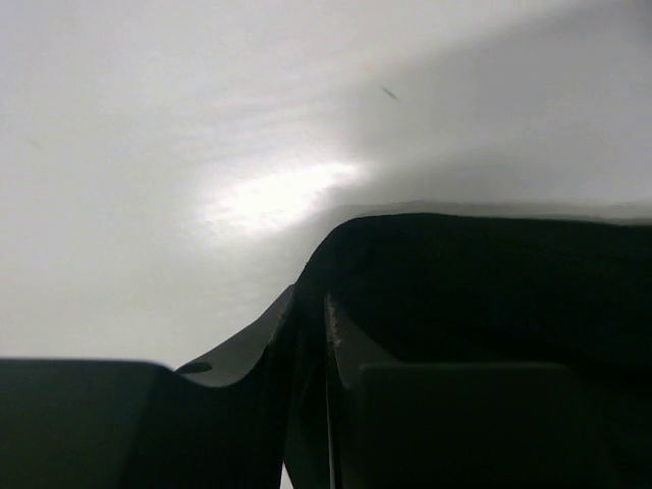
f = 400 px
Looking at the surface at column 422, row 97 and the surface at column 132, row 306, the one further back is the surface at column 132, row 306.
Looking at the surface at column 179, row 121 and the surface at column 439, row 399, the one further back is the surface at column 179, row 121.
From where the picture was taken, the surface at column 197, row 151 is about 15.3 cm away.
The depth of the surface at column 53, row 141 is 16.3 cm.
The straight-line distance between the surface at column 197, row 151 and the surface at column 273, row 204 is 3.6 cm.
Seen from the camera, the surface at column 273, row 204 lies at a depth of 15.2 cm.
